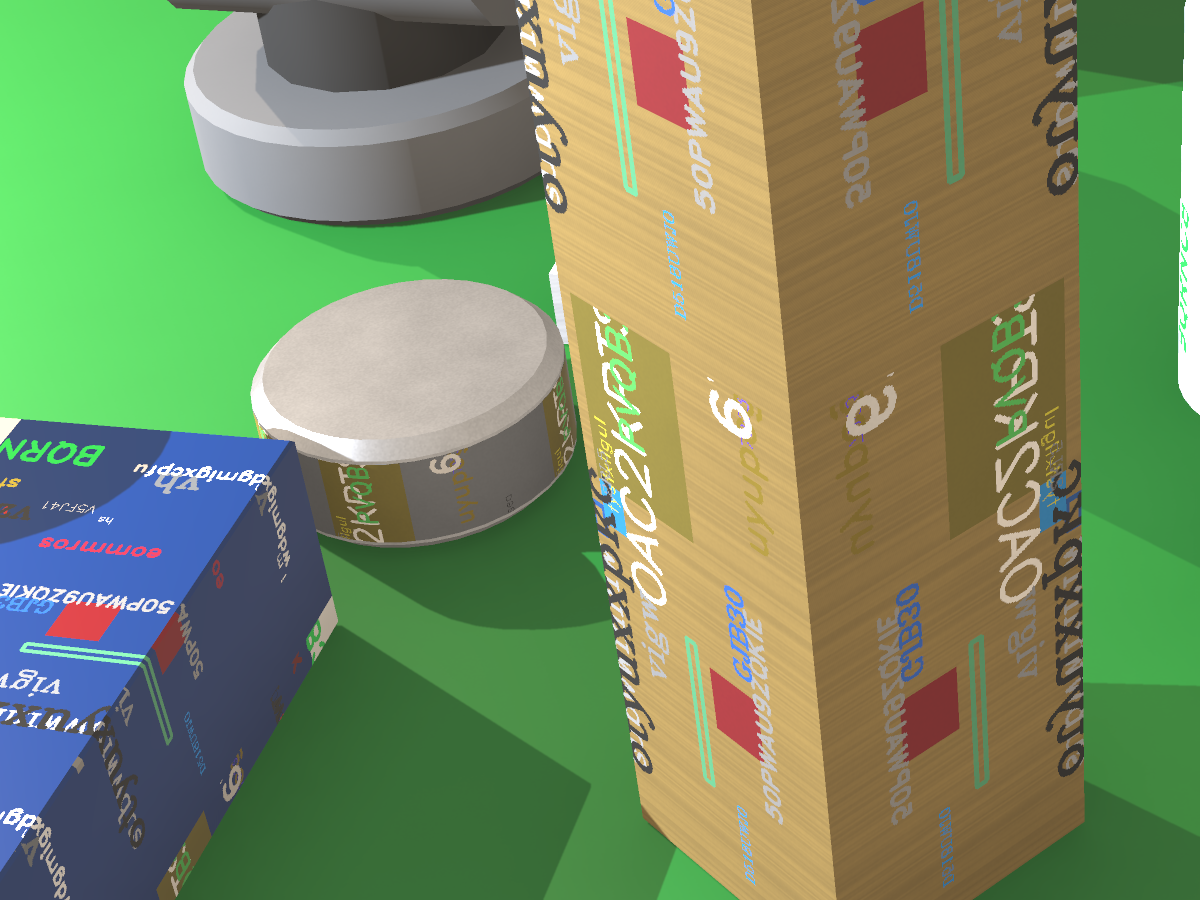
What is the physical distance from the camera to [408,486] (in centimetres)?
61.3

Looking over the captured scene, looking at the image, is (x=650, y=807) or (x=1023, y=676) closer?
(x=1023, y=676)

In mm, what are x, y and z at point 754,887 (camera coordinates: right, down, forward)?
(32, 92, 503)

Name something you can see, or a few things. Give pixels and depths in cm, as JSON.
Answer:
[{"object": "can", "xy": [420, 410], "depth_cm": 61.8}]

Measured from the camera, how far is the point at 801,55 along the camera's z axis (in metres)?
0.37

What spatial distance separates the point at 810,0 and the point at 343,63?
0.42 m

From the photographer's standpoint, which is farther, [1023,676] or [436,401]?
[436,401]

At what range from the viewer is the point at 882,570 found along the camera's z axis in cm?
43.9

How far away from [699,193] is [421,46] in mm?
386

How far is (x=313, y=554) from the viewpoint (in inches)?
23.20

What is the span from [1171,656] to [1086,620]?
23mm

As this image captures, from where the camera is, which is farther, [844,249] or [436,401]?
[436,401]

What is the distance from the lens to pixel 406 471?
0.61 meters

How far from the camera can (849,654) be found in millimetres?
443

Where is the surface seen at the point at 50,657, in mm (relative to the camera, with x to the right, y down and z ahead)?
(-119, 45, 517)

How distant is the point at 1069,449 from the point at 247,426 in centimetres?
29.7

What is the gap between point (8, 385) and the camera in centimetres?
72.0

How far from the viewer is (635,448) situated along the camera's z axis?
459mm
